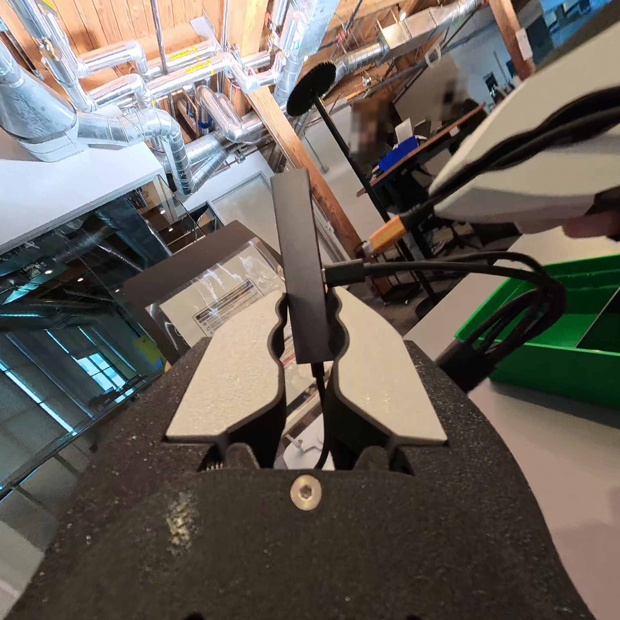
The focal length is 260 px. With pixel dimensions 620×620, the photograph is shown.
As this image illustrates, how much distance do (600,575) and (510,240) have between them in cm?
114.2

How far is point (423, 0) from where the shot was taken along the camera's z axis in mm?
4554

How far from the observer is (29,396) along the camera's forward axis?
4027 mm

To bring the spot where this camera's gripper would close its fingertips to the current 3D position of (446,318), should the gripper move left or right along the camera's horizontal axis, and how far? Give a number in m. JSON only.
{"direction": "right", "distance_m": 0.360}

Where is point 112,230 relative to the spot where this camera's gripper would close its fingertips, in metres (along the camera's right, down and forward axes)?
(-2.851, -1.144, 3.607)

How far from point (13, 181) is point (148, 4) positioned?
1858mm

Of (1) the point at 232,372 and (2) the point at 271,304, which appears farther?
(2) the point at 271,304

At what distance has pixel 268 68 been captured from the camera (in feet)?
9.478

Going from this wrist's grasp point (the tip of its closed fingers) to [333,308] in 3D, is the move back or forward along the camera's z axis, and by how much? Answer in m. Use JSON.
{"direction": "back", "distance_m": 0.020}

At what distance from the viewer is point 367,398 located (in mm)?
72

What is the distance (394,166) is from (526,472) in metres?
2.360

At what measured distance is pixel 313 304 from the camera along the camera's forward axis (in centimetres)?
13.4

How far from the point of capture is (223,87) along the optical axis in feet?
10.160

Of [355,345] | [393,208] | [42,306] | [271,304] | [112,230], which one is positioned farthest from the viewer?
[42,306]

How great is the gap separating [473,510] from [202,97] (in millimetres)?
3787

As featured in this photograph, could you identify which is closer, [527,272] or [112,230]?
[527,272]

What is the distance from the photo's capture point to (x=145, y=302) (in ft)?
1.656

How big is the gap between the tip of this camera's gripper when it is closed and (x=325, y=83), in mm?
2276

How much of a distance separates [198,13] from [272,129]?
1.162 m

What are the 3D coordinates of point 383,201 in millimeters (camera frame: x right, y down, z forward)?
(763, -1127, 2714)

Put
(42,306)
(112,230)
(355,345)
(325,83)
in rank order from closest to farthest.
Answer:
(355,345) < (325,83) < (112,230) < (42,306)

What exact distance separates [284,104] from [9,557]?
5.224 m

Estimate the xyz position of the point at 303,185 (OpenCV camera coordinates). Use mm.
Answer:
(-4, -66, 139)

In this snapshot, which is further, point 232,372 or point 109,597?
point 232,372

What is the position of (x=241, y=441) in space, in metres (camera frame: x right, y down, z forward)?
(-0.017, 0.033, 0.065)

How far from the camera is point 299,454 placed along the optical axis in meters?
0.563

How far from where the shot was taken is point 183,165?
2.794m
